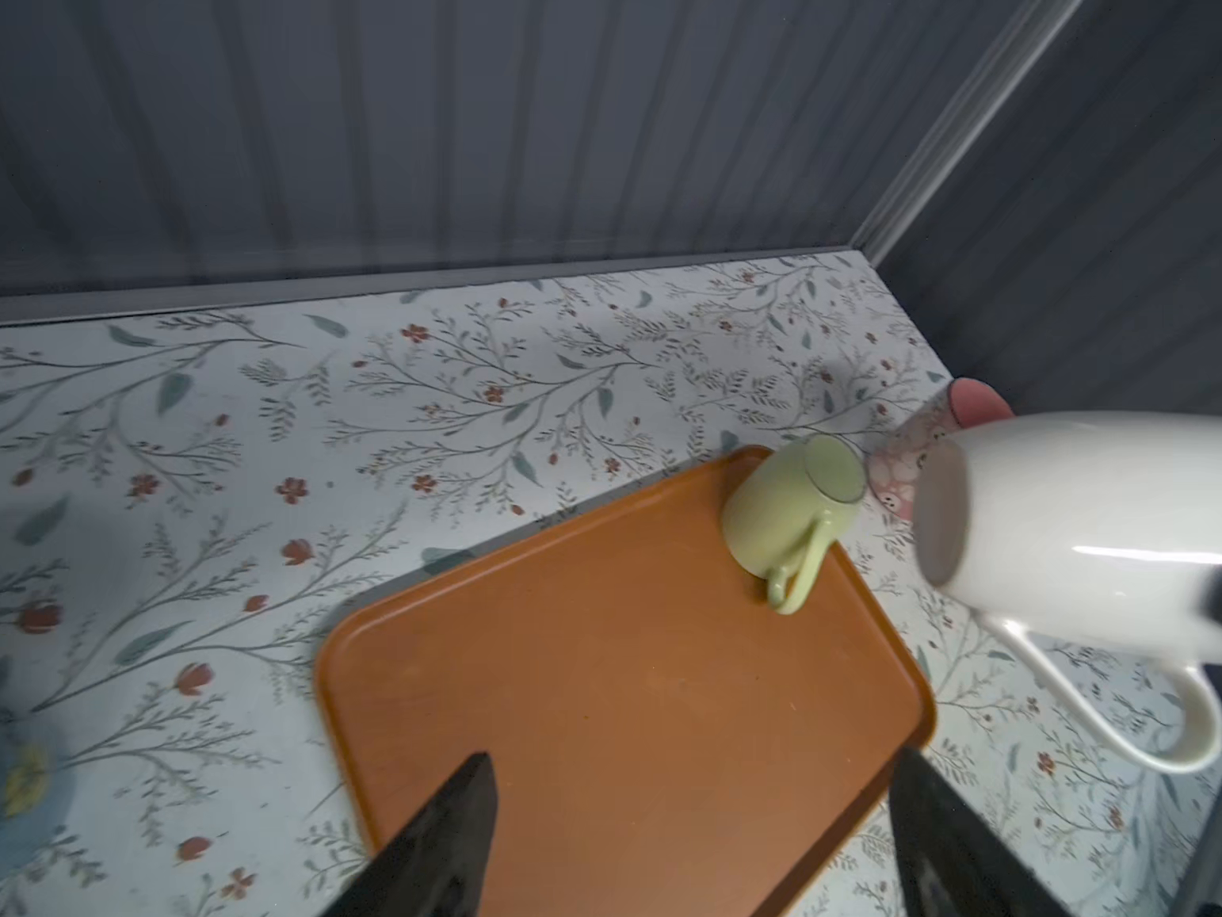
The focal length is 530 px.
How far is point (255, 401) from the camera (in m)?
0.35
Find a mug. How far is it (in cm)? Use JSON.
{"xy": [794, 506], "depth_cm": 37.1}
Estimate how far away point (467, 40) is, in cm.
35.1
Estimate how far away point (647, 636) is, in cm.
37.5
